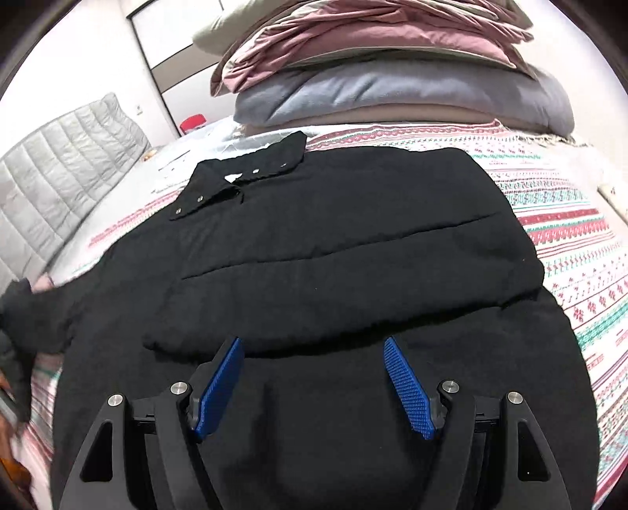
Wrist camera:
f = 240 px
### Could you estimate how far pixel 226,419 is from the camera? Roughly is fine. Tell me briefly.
In camera coordinates, pixel 226,419 has a depth of 14 cm.

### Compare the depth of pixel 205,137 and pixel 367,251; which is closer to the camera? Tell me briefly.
Out of pixel 205,137 and pixel 367,251, closest to the camera is pixel 367,251.

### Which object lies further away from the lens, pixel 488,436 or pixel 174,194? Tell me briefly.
Of pixel 488,436 and pixel 174,194, the more remote from the camera is pixel 174,194.

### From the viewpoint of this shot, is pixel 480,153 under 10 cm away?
No.

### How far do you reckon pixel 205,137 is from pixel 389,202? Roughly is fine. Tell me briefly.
A string stretched from pixel 205,137 to pixel 389,202 would measure 80 cm.

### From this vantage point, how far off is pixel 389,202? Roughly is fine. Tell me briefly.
The estimated depth of pixel 389,202 from the camera is 21 cm.

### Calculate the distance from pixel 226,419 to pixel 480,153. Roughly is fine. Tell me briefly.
A straight line from pixel 226,419 to pixel 480,153 would be 47 cm long.

